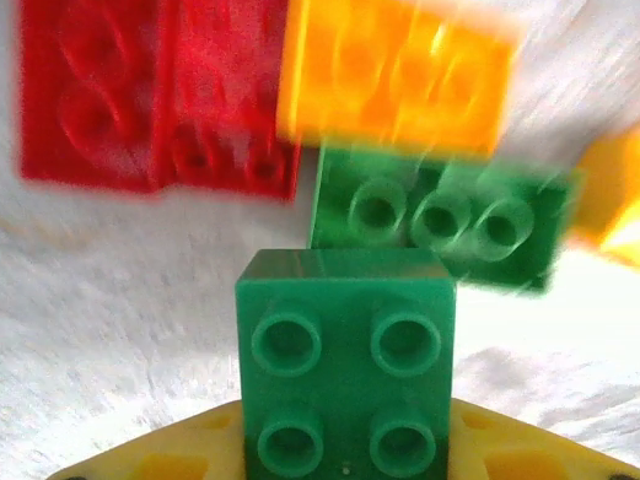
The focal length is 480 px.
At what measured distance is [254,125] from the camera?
11.3cm

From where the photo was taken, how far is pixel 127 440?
0.498 feet

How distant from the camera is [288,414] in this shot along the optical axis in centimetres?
7.0

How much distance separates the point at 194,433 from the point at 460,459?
41mm

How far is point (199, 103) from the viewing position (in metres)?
0.11

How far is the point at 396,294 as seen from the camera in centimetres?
6.9

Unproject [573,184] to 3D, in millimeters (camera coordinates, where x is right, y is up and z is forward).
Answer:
(61, 13, 114)

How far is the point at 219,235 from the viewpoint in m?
0.14

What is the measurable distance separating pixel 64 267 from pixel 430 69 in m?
0.11

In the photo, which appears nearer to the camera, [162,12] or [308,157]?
[162,12]

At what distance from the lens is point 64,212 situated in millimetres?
136

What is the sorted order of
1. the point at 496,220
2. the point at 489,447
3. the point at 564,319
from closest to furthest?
the point at 489,447 → the point at 496,220 → the point at 564,319

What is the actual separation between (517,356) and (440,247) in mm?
57

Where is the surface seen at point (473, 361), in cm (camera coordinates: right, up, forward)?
(4.8, -3.8, 15.0)

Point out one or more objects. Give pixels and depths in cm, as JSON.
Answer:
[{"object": "green studded plastic brick", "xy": [345, 395], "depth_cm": 7.2}]

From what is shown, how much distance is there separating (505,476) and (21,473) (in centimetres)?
15.5

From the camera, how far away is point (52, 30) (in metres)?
0.11
